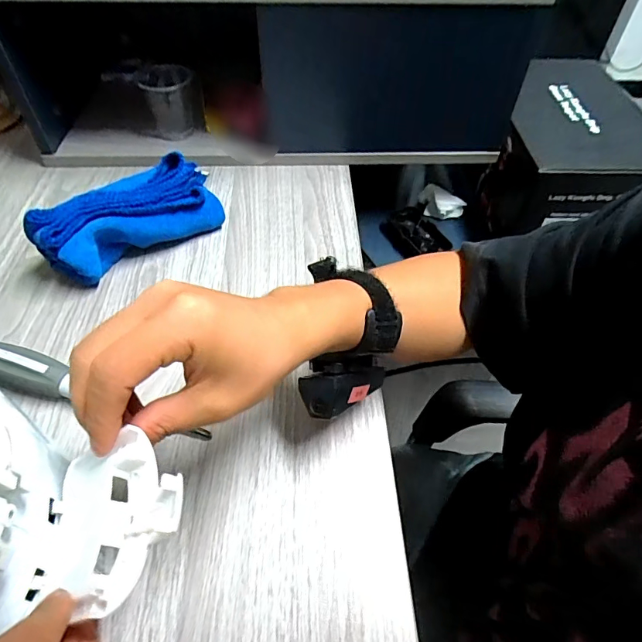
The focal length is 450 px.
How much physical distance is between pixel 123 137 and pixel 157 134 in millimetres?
45

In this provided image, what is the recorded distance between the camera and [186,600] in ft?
0.94

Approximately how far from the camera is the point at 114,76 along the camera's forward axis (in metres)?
0.69

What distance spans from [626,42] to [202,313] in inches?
95.00

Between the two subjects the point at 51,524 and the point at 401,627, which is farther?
the point at 401,627

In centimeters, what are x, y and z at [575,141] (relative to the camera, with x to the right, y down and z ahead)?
(31.6, -22.3, 55.6)

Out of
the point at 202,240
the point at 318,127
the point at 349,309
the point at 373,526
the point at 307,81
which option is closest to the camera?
the point at 349,309

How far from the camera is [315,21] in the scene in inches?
18.86

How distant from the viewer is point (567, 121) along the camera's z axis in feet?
1.93

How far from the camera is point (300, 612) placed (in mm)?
285

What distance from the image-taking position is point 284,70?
0.55 m

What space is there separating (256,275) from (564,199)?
37.9 centimetres

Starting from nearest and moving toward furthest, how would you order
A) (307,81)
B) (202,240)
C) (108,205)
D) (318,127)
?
(108,205)
(202,240)
(307,81)
(318,127)

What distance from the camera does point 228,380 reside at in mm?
215

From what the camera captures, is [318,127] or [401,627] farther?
[318,127]

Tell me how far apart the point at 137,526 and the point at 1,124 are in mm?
663

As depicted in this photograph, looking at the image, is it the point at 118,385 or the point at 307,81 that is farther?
the point at 307,81

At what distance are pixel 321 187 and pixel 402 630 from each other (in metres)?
0.47

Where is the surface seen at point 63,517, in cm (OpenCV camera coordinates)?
(-12.0, 9.2, 21.0)

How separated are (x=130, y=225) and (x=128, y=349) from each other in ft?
0.99

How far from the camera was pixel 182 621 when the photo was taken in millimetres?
279

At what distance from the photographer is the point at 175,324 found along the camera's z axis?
0.631 ft

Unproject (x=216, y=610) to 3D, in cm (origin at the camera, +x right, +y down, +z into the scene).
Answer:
(-6.6, 18.3, 28.4)
